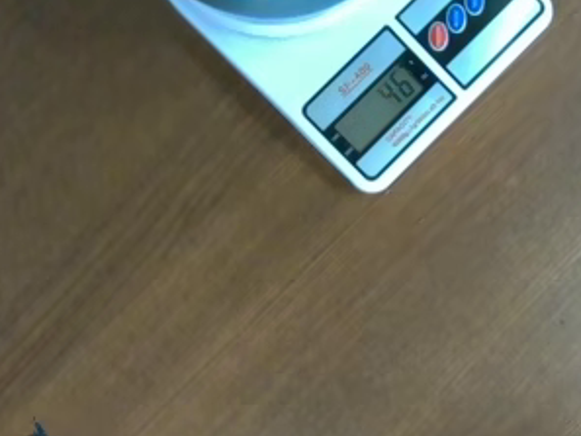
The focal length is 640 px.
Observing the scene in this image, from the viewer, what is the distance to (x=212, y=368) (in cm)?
35.9

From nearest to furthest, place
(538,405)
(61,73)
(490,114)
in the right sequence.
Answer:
(538,405) → (490,114) → (61,73)

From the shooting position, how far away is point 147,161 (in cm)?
37.9

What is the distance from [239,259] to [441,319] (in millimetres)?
119

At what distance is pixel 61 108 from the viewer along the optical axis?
1.275 ft

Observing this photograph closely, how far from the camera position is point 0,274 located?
379 mm

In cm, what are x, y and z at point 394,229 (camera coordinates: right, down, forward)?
(6.0, 0.7, 35.8)

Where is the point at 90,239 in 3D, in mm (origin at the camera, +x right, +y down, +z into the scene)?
(-112, 13, 376)

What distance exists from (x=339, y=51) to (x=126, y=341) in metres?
0.20

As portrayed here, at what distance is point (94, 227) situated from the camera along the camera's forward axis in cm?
37.7

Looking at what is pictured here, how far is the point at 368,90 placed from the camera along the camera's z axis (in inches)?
13.79

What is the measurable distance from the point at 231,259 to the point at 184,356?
6.1 cm

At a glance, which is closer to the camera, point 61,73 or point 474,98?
point 474,98

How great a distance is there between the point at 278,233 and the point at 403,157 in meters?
0.08

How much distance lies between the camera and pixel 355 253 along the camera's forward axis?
359mm

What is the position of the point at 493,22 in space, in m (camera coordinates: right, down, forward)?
(0.114, -0.109, 0.351)

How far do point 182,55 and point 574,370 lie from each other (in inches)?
11.35

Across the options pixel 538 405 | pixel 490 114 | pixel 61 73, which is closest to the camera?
pixel 538 405

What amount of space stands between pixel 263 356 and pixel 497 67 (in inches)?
8.21

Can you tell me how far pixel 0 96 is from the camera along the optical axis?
393 mm

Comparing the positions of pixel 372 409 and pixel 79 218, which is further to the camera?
pixel 79 218

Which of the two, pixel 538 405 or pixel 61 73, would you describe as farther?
pixel 61 73

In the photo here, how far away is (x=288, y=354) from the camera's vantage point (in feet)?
1.17
